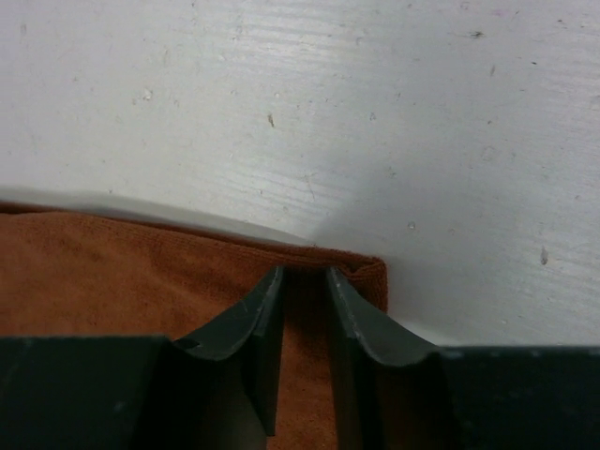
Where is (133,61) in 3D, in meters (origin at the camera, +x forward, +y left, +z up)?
(0.153, 0.073, 0.071)

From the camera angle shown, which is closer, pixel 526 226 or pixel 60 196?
pixel 526 226

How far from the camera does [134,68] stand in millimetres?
155

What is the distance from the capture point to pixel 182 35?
5.54 inches

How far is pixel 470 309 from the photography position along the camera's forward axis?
0.452 ft

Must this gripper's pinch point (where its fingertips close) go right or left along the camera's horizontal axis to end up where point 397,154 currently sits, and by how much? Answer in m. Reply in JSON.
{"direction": "right", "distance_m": 0.032}

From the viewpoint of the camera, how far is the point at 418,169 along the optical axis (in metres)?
0.126

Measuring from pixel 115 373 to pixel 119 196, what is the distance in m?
0.175

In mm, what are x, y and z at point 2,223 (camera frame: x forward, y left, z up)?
(201, 169, 4)

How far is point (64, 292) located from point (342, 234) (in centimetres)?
16.7

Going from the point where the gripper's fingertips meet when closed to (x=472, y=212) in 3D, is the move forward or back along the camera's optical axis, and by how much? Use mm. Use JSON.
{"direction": "back", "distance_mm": 25}

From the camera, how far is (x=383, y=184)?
0.436 feet

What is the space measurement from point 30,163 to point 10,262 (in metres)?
0.059

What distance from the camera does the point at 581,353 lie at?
0.033 metres

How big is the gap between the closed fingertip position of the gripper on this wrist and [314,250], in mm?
11

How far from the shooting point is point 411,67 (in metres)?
0.116

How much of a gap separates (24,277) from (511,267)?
0.253 m

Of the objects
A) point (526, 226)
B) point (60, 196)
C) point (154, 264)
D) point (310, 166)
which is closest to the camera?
point (526, 226)

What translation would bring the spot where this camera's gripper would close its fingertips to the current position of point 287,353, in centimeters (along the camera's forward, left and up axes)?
(1.5, 0.8, -3.7)

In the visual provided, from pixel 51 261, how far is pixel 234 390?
0.199 metres

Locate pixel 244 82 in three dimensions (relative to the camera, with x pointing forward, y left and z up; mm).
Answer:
(139, 24, 56)

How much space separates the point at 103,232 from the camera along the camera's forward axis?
178 millimetres

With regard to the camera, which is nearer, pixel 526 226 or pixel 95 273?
pixel 526 226

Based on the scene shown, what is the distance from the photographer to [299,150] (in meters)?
0.140

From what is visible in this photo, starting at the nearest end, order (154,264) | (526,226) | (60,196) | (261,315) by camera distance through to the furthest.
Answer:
(261,315)
(526,226)
(154,264)
(60,196)

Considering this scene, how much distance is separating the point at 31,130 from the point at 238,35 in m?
0.136

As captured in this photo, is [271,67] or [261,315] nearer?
[261,315]
